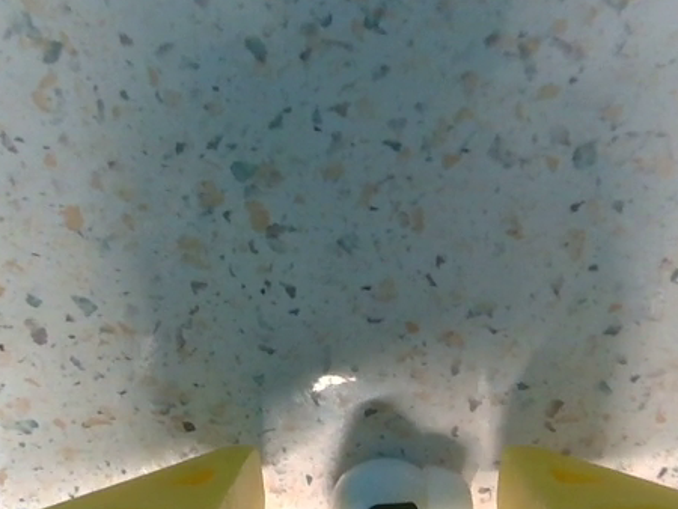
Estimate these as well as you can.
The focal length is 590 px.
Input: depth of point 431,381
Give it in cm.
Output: 9.1 centimeters
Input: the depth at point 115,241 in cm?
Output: 8.6 centimeters
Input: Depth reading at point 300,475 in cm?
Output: 10.0 centimeters
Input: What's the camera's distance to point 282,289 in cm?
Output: 8.7 centimeters
